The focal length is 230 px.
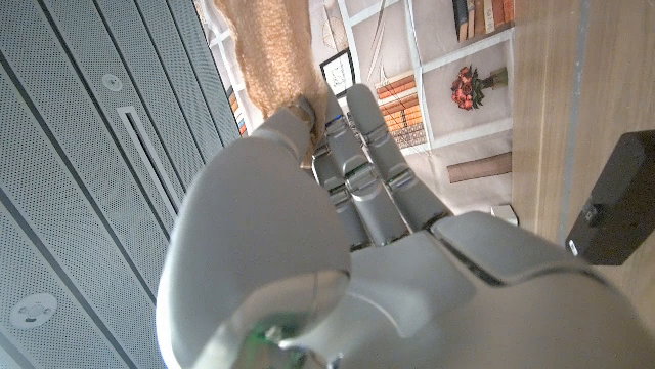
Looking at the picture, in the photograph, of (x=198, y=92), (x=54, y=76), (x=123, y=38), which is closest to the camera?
(x=54, y=76)

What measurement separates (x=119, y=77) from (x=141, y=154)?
0.355 m

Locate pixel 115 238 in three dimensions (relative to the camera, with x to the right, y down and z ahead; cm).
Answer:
(-96.9, 20.5, 106.5)

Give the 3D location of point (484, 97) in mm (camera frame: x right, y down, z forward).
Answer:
(401, -210, 562)

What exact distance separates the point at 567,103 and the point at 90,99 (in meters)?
1.599

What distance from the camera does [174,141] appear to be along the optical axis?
1.336 metres

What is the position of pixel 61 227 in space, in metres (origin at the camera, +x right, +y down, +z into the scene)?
(-1.057, 0.136, 0.925)

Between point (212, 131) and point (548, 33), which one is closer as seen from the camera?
point (548, 33)

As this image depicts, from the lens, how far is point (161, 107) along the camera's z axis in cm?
128.9

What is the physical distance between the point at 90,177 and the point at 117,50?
0.601m

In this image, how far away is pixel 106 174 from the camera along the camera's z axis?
1.062m

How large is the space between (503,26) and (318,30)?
43.9 centimetres

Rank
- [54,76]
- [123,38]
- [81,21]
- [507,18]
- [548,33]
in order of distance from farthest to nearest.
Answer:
[123,38] > [81,21] > [54,76] > [507,18] > [548,33]

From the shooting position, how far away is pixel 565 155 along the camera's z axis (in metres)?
0.347

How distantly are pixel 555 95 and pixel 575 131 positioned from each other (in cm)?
7.6

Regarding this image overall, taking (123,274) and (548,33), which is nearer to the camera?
(548,33)

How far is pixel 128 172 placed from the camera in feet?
3.724

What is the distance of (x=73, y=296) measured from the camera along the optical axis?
0.928 m

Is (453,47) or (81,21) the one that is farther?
(81,21)

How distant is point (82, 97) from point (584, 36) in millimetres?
1584

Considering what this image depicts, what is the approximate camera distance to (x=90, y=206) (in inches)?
39.61

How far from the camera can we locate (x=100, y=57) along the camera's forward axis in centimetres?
107.9

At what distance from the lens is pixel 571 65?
31.1cm
